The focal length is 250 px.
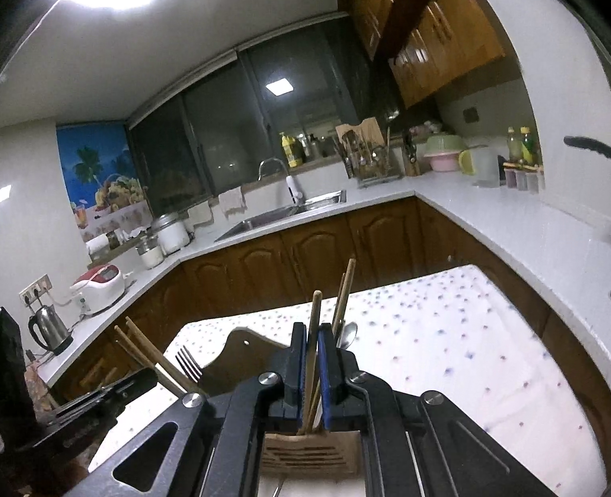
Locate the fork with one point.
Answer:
(188, 363)

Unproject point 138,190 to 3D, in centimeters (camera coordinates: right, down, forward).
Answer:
(-159.2, -58.3, 192.9)

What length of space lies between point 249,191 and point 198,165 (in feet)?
2.03

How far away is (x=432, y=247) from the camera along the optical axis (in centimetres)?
102.2

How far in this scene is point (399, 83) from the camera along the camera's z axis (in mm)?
1342

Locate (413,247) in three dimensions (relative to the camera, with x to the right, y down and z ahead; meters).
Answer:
(0.549, -0.011, 1.176)

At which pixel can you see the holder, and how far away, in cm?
(240, 355), 20.7 cm

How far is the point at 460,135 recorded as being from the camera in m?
1.28

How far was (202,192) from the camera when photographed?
2.00 m

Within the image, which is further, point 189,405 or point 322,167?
point 322,167

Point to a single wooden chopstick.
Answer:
(316, 311)

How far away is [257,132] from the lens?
177.1 cm

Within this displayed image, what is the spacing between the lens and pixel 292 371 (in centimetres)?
8.1

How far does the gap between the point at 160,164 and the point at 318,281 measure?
186.2 cm

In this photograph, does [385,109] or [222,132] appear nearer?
[385,109]

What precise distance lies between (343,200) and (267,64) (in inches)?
53.45

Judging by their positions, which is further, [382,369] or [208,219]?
[208,219]

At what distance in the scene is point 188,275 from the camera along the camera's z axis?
145.7 centimetres

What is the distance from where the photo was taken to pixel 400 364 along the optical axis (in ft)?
1.01

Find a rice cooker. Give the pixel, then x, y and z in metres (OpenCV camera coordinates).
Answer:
[100, 287], at (-1.002, 0.168, 0.878)

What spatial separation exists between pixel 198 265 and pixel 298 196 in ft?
2.56
